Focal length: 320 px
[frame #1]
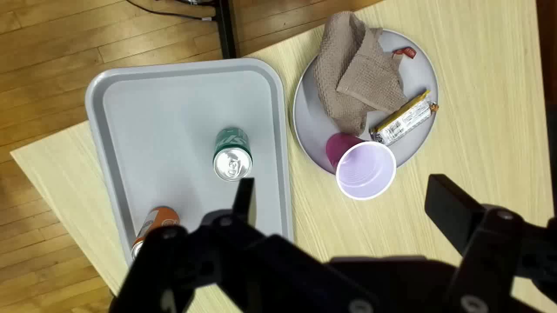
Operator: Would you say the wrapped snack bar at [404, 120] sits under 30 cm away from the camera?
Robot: no
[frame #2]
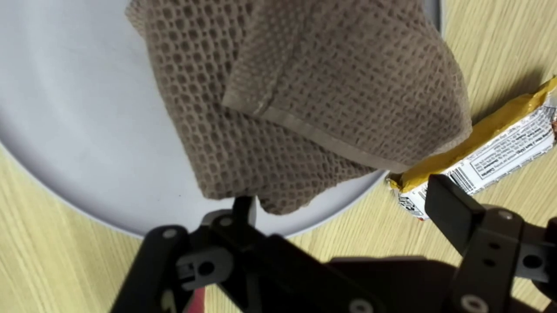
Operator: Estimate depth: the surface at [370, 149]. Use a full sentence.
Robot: Along the camera's viewing axis, the surface at [370, 149] is 13.6 cm out.
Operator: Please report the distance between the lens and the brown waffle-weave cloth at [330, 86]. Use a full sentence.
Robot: The distance between the lens and the brown waffle-weave cloth at [330, 86] is 12.1 cm.
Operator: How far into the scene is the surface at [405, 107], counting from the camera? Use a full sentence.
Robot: In this image, the depth of the surface at [405, 107] is roughly 13.0 cm.
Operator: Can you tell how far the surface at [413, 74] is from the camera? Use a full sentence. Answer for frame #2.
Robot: The surface at [413, 74] is at a depth of 12.4 cm.
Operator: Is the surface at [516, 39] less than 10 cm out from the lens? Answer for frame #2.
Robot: no
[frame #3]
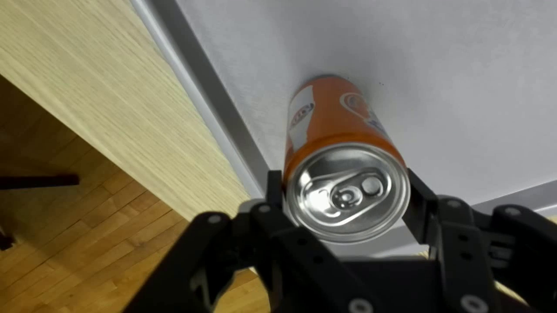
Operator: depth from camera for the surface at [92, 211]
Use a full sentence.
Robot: The distance between the lens and the surface at [92, 211] is 122.4 cm.
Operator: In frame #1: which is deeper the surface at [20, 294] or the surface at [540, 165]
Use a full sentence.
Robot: Of the surface at [20, 294] and the surface at [540, 165], the more distant from the viewpoint is the surface at [20, 294].
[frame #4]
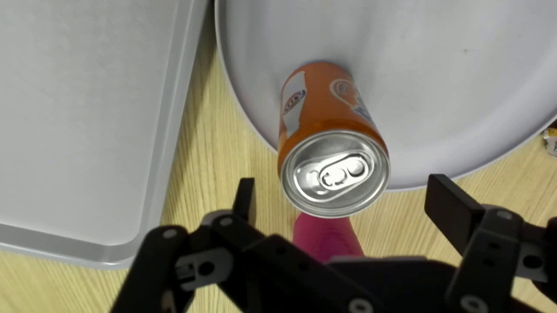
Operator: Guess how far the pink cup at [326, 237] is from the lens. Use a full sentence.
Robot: The distance from the camera to the pink cup at [326, 237] comes out to 27.0 cm.
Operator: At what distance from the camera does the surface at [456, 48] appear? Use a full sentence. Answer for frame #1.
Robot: The camera sees the surface at [456, 48] at a depth of 55.8 cm.
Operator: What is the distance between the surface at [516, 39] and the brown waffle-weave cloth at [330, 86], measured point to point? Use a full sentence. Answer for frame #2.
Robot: The segment joining the surface at [516, 39] and the brown waffle-weave cloth at [330, 86] has a length of 15.5 cm.
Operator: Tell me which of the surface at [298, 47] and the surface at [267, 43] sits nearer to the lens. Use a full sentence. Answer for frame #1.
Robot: Comparing the surface at [298, 47] with the surface at [267, 43], the nearer to the camera is the surface at [298, 47].
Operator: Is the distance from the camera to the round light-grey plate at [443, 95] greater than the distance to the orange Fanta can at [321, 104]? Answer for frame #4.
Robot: yes
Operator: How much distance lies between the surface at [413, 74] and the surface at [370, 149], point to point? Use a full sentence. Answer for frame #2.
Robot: In the real scene, the surface at [413, 74] and the surface at [370, 149] are separated by 3.4 cm, point to point.
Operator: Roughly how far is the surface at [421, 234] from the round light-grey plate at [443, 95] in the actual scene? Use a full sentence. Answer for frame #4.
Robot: Measured in 3D, the distance from the surface at [421, 234] to the round light-grey plate at [443, 95] is 15.6 cm.
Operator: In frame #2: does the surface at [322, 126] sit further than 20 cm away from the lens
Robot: no
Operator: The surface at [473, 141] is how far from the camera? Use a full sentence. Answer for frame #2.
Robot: The estimated depth of the surface at [473, 141] from the camera is 20.9 cm.
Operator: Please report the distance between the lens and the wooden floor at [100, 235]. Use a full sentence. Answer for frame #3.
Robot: Measured from the camera, the wooden floor at [100, 235] is 128.2 cm away.
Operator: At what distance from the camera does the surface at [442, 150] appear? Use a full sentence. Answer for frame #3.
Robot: The surface at [442, 150] has a depth from the camera of 24.0 cm.
